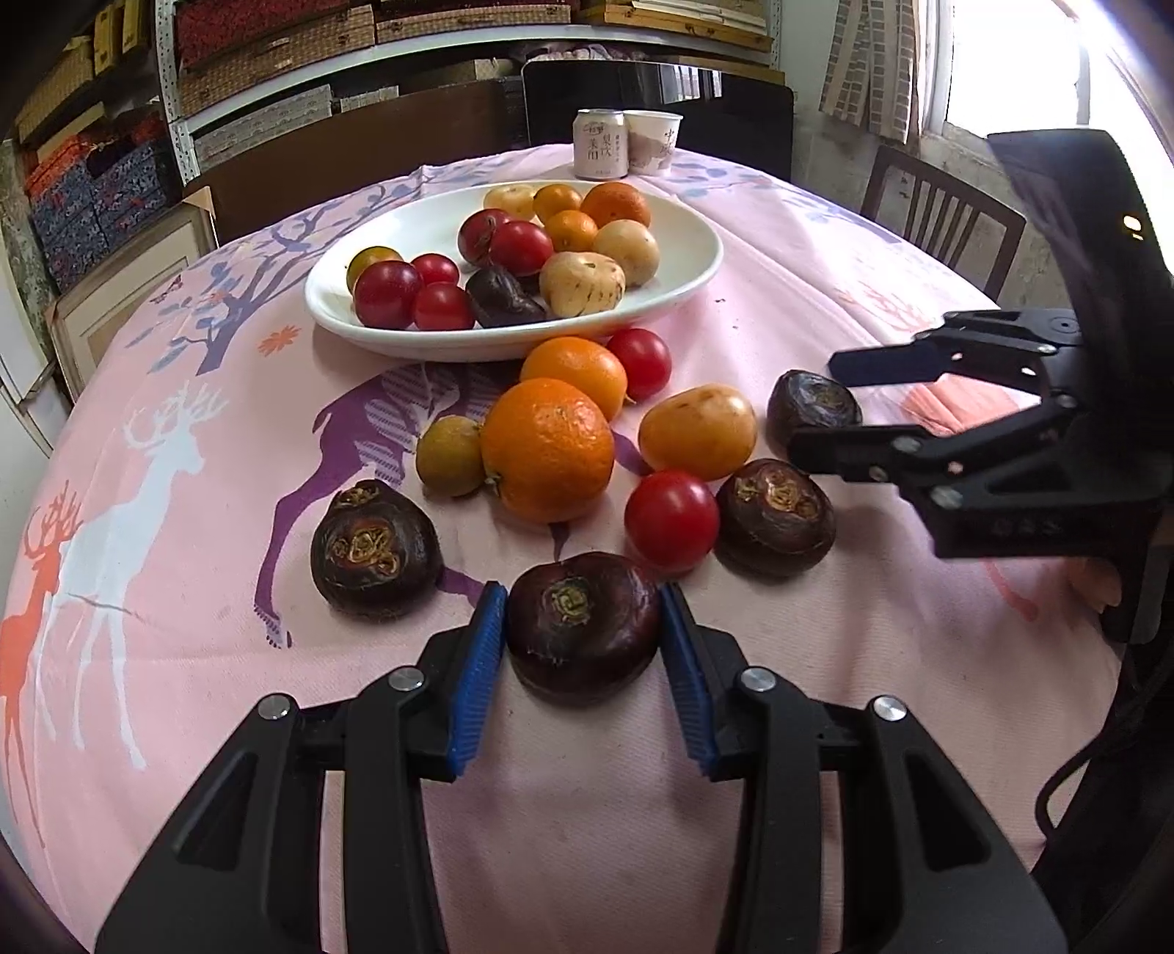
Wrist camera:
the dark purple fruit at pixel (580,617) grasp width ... 0.040 metres.
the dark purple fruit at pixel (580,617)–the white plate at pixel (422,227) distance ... 0.329 metres.
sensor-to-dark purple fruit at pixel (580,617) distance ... 0.108 metres.
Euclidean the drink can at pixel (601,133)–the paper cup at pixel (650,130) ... 0.064 metres.
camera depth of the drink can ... 0.401 metres.
